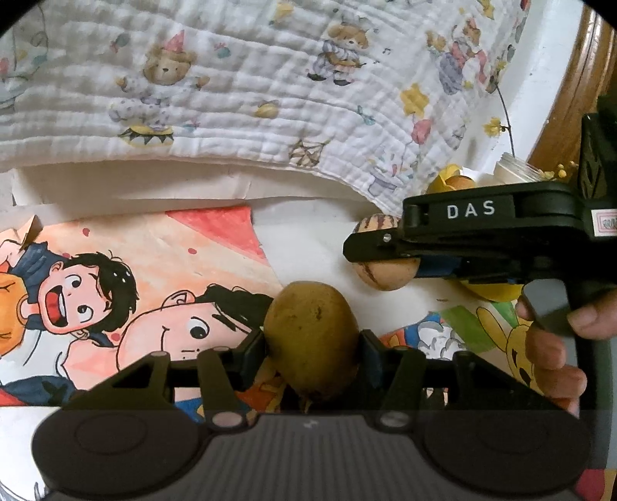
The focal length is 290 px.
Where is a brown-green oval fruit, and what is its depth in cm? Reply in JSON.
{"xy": [311, 331], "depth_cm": 14.1}
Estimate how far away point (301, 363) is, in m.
0.138
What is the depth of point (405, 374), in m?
0.085
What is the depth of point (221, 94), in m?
0.154
